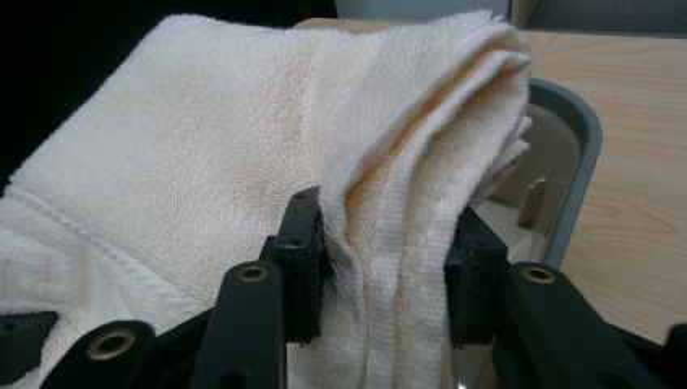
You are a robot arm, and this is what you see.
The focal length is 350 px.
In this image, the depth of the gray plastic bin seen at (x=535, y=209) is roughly 19.3 centimeters.
